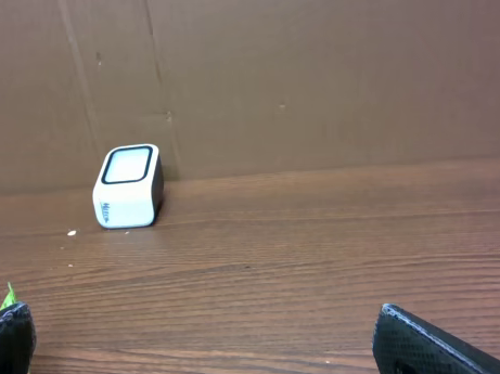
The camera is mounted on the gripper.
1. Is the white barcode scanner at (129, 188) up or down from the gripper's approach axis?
down
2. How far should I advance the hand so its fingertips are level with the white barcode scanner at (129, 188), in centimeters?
38.7 cm
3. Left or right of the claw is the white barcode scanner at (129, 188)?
left
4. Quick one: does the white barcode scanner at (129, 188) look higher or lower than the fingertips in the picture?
higher
